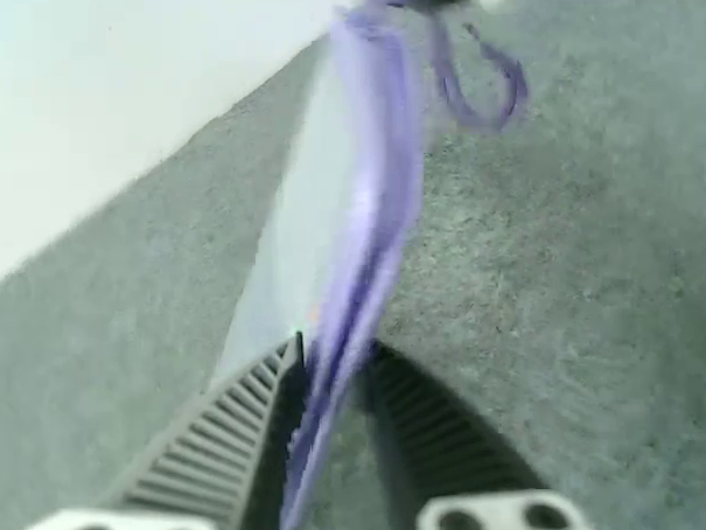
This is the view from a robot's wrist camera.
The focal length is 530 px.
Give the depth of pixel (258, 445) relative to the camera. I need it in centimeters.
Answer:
Somewhere near 9 centimeters.
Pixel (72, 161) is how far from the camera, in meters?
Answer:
Close to 0.46 meters.
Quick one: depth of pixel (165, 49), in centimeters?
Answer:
It's roughly 49 centimeters from the lens.
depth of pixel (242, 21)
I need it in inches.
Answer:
That's 21 inches.
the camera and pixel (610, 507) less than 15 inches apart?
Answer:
yes
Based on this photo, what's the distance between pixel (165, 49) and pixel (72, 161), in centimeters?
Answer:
Estimated: 13 centimeters.
